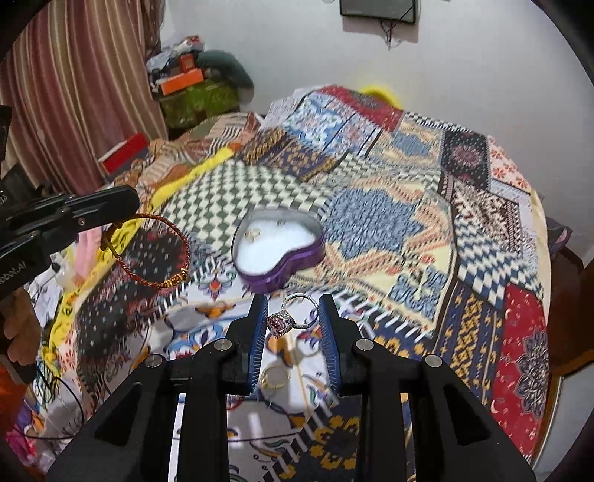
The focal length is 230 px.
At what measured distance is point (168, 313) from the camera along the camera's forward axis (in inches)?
8.49

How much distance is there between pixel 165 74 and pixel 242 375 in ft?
6.03

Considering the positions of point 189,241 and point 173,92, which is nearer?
point 189,241

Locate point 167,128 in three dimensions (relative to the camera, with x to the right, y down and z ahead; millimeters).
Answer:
(-960, -922, 1464)

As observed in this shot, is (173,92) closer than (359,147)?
No

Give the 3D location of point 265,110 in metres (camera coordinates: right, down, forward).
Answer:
(-0.178, -0.999, 1.489)

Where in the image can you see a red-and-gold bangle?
(149, 252)

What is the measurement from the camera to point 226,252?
28.1 cm

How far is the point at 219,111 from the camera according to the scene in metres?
1.38

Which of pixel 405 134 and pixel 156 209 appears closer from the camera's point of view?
pixel 156 209

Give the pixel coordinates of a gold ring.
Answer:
(275,376)

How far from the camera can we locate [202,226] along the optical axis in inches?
11.93

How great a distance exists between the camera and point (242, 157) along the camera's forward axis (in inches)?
16.84

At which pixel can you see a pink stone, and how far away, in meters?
[284,321], 0.127 meters

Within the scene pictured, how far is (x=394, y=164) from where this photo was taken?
1.408ft

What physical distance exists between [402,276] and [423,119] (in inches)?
25.12

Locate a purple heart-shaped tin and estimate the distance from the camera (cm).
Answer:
(282, 263), 21.9 cm

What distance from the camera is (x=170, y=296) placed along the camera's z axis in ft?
0.76

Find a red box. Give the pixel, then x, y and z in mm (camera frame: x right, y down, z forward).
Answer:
(124, 152), at (-840, -474, 880)

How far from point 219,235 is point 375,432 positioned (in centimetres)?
29.0

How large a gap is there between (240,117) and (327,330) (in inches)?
41.70

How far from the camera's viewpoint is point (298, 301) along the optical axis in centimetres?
19.0
